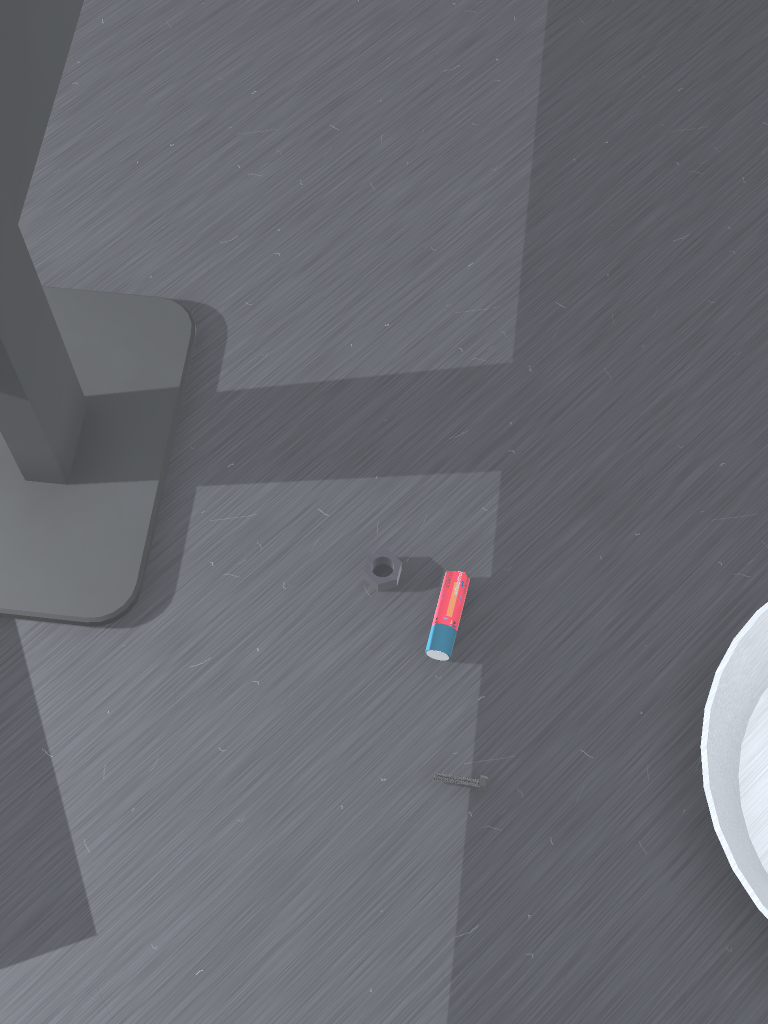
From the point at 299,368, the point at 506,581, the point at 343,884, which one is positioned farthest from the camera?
the point at 299,368

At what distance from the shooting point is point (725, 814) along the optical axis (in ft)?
2.377

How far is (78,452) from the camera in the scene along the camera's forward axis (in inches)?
33.46

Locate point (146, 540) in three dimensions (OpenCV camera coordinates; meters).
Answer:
(-0.135, 0.016, 0.824)

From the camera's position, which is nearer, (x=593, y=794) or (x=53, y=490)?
(x=593, y=794)

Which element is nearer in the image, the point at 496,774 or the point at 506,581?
the point at 496,774

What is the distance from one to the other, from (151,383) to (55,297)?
90mm

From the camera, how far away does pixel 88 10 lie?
3.357ft

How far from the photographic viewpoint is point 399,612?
81.1 centimetres

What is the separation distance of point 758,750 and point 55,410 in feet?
1.392

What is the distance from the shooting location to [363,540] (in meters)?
0.832

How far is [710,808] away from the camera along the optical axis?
0.713 meters

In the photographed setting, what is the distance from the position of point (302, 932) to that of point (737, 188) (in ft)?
1.787

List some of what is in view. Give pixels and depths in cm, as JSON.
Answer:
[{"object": "bolt", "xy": [464, 781], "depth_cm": 76.2}]

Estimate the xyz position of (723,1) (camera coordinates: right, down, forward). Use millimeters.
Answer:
(238, -359, 1017)

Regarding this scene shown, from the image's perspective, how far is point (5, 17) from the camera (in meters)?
0.740

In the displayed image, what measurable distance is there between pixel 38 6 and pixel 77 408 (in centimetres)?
22.2

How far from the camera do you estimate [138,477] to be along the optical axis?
84.2cm
